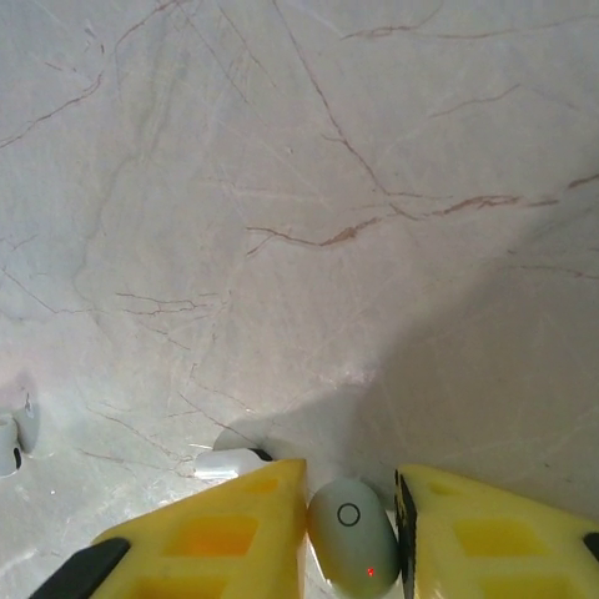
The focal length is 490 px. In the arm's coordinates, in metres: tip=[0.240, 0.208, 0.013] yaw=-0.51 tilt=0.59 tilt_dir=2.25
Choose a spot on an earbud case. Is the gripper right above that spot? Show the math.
Earbud case: pixel (353, 540)
Going straight down, the gripper lands at: (355, 486)
Offset right in the picture ~ 0.004 m
Offset up in the picture ~ -0.003 m
Picture right, in the arm's axes = (cos(yaw), sin(yaw)) = (cos(-0.51), sin(-0.51)) = (0.873, -0.488)
Picture up, in the arm's axes = (-sin(yaw), cos(yaw)) = (0.488, 0.873)
Move = offset right * picture right + offset up * picture up = 0.004 * (0.873, -0.488) + (-0.003) * (0.488, 0.873) = (0.002, -0.005) m
Goal = tip + move = (0.240, 0.208) + (0.002, -0.005) = (0.242, 0.203) m
Length of the move = sqrt(0.002**2 + (-0.005)**2) = 0.005 m
Lined up (within 0.02 m)? 0.005 < 0.02, so yes
